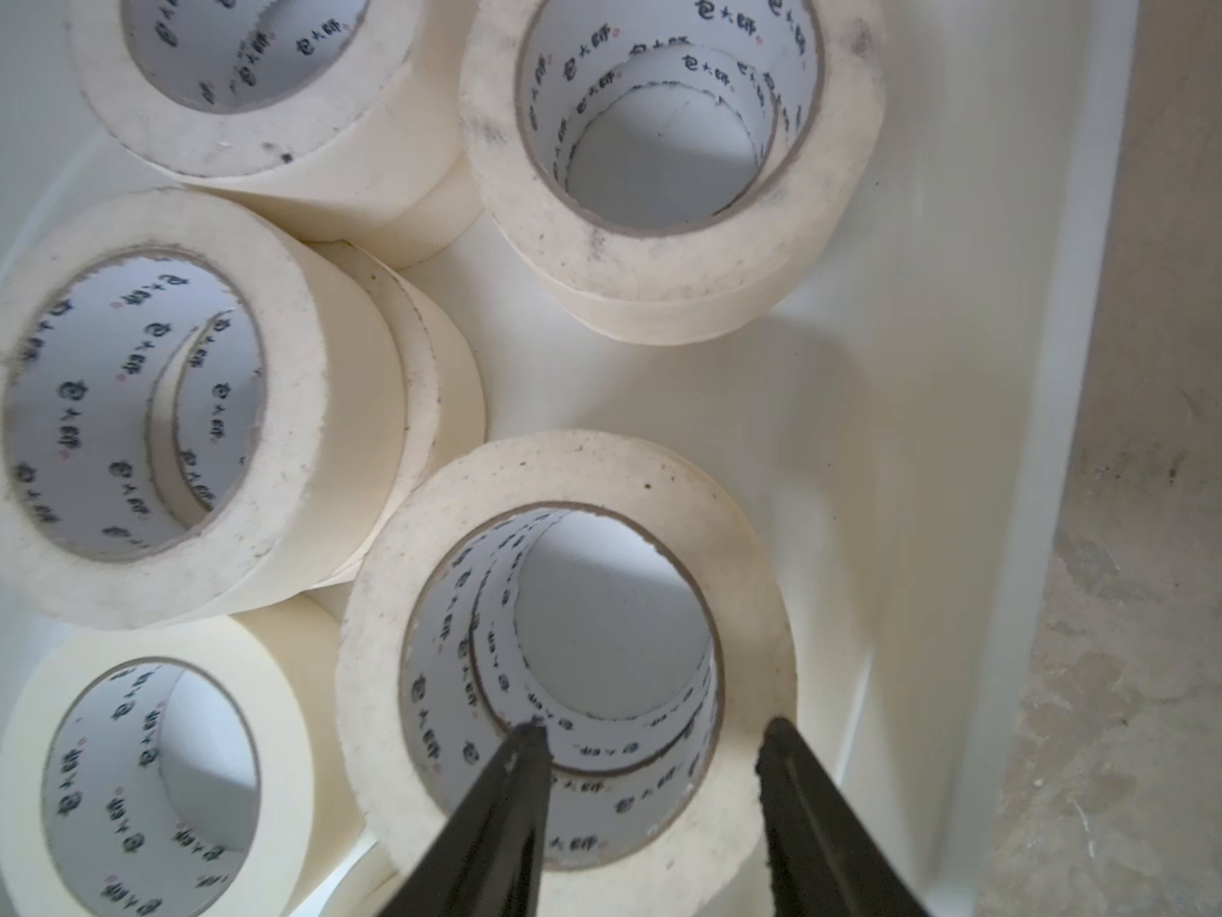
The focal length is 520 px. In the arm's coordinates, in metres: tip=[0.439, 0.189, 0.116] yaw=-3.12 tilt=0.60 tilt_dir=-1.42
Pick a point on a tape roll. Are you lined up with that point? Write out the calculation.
Tape roll: pixel (648, 666)
Going straight down, the gripper lands at: (673, 640)
Gap right in the image ≈ -0.009 m
Gap up in the image ≈ -0.009 m
Image right, in the arm's axes = (cos(yaw), sin(yaw)) = (cos(-3.12), sin(-3.12)) = (-1.000, -0.022)
Image up, in the arm's axes = (-sin(yaw), cos(yaw)) = (0.022, -1.000)
Move = gap right × image right + gap up × image up = -0.009 × (-1.000, -0.022) + (-0.009) × (0.022, -1.000) = (0.009, 0.009) m
Target = tip + move = (0.439, 0.189) + (0.009, 0.009) = (0.448, 0.198) m
Length of the move = √(0.009² + 0.009²) = 0.013 m
Lined up (within 0.02 m)? 0.013 < 0.02, so yes
